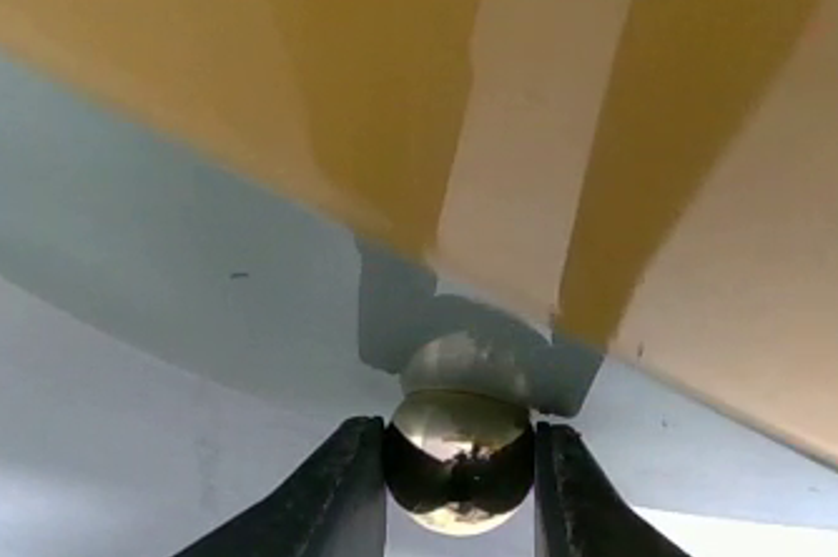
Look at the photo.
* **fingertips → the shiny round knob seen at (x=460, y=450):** 0.6 inches.
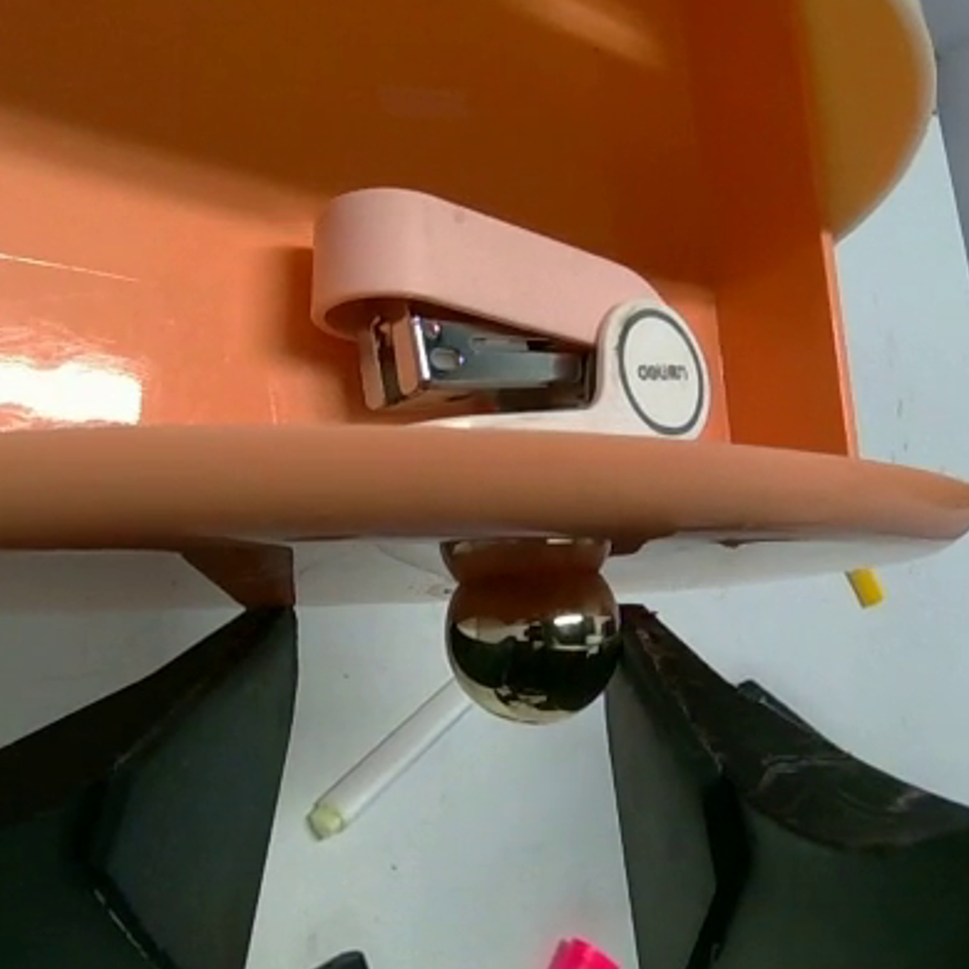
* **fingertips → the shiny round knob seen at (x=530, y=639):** 1.3 inches.
